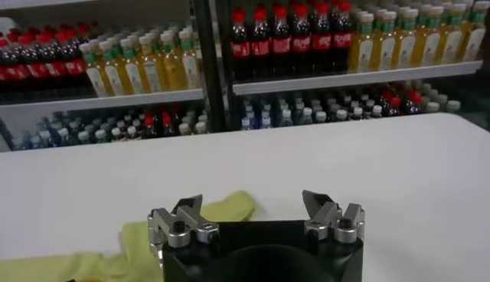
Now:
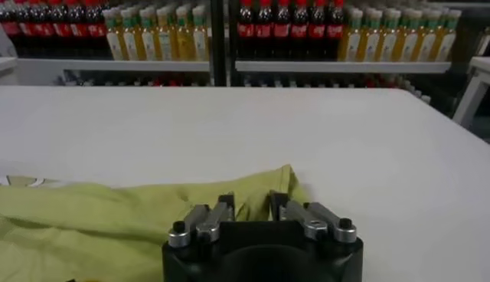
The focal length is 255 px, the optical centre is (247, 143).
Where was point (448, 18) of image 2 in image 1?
[474, 10]
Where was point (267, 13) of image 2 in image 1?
[263, 27]
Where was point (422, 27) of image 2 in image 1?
[443, 24]
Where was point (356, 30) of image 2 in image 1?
[367, 36]
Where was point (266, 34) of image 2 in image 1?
[264, 52]
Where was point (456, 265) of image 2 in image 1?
out of view
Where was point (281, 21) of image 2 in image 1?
[280, 35]
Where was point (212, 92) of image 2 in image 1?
[206, 142]
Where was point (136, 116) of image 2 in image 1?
[104, 195]
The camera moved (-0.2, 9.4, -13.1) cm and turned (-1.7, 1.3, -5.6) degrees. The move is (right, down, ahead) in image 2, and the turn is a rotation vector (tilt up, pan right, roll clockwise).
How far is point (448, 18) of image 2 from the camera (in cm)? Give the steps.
Match in image 1: (474, 10)
Lens distortion: small
With the camera's turn undone = (474, 10) rotated by (1.7, -1.3, 5.6) degrees = (479, 26)
Disparity in x = 479 − 448 = 31 px
Pixels from centre = 479 − 247 = 232 px
Depth = (focal length × move right − pixels from centre × move ahead) ÷ disparity = (255 × (-0.2) − 232 × (-13.1)) ÷ 31 = (-51 − (-3039.2)) ÷ 31 = 2988.2 ÷ 31 = 96.4 cm
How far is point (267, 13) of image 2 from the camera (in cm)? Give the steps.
Match in image 1: (263, 27)
Lens distortion: small
With the camera's turn undone = (263, 27) rotated by (1.7, -1.3, 5.6) degrees = (269, 20)
Disparity in y = 20 − 13 = 7 px, too small to triangulate
Depth by eye ≈ 97.5 cm
